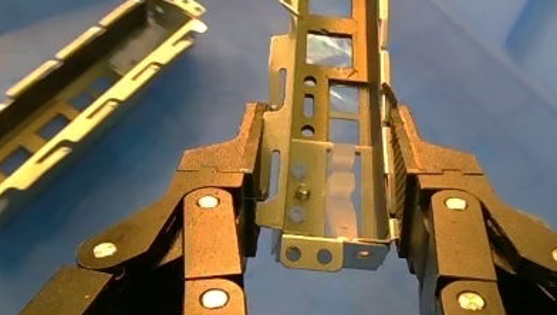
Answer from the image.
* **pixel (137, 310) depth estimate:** 10.1 centimetres
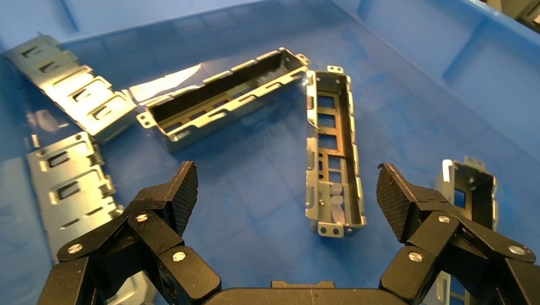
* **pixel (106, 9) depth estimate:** 24.5 centimetres
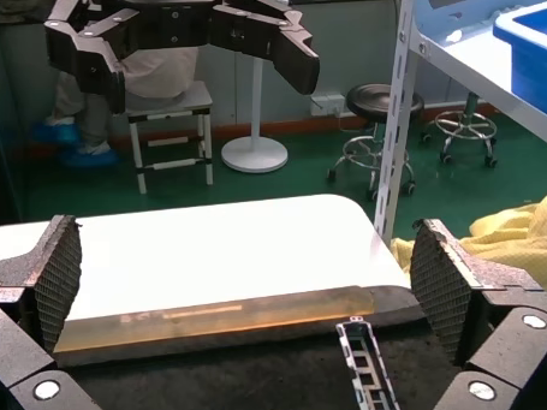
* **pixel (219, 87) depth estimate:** 265.2 centimetres
